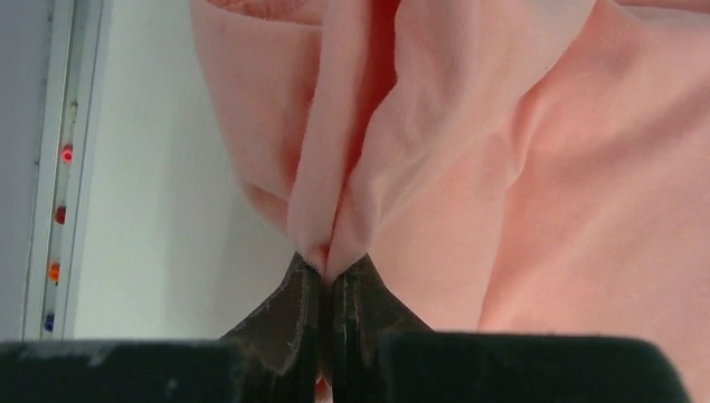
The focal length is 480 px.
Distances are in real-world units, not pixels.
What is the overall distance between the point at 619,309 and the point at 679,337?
37mm

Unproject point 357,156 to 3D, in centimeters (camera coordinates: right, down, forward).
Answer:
(0.1, -1.2, 13.0)

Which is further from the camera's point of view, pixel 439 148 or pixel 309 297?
pixel 439 148

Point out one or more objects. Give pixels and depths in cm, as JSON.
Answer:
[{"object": "cloth", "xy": [497, 148], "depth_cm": 17.1}, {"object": "metal frame rail", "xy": [76, 125], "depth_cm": 21.8}]

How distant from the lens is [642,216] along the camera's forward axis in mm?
198

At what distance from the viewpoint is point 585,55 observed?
17.5cm

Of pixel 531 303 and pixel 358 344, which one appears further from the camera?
pixel 531 303

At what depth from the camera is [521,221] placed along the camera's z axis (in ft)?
0.635

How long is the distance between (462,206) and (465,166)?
1.4 centimetres

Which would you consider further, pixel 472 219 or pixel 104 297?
pixel 104 297

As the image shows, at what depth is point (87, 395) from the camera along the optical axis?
30 millimetres

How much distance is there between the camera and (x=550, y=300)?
0.206 meters

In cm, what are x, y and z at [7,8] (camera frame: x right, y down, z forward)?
(-14.2, -7.9, 19.0)

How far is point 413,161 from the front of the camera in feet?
0.433

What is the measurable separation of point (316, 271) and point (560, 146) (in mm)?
118

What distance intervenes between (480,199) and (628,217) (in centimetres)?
7.1

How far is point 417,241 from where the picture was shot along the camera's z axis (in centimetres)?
16.4

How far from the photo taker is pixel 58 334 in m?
0.256
